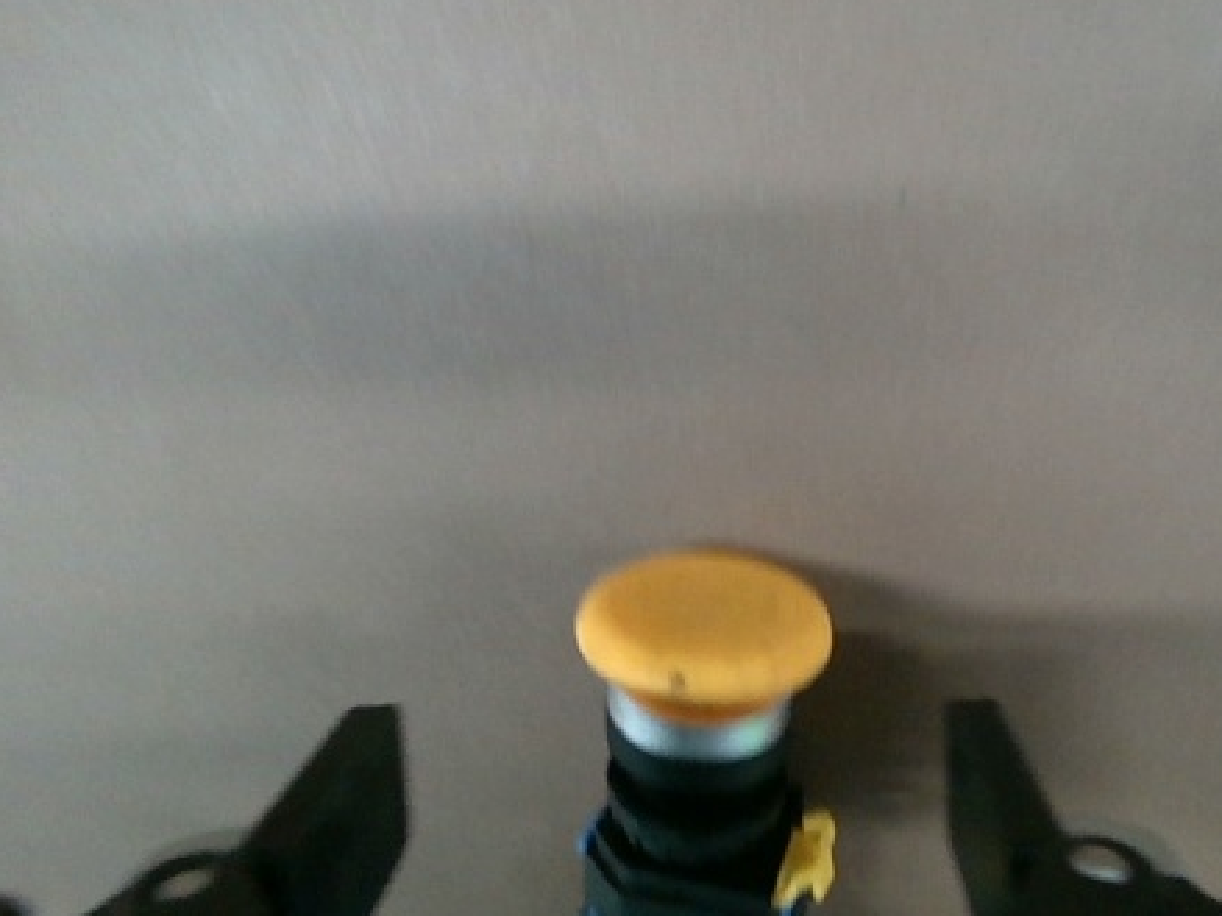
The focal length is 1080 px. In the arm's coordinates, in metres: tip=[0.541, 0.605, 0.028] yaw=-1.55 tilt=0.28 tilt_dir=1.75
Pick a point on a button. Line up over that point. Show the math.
Button: at (700, 744)
Going straight down, the gripper lands at: (676, 733)
Error right in the picture ~ 0.008 m
Error up in the picture ~ 0.006 m
Picture right, in the arm's axes = (cos(yaw), sin(yaw)) = (cos(-1.55), sin(-1.55)) = (0.021, -1.000)
Picture up, in the arm's axes = (-sin(yaw), cos(yaw)) = (1.000, 0.021)
Move = error right * picture right + error up * picture up = 0.008 * (0.021, -1.000) + 0.006 * (1.000, 0.021) = (0.006, -0.008) m
New position = tip + move = (0.541, 0.605) + (0.006, -0.008) = (0.547, 0.597) m
Length of the move = sqrt(0.006**2 + (-0.008)**2) = 0.010 m
Lined up before the move (within 0.02 m)? 0.010 < 0.02, so yes
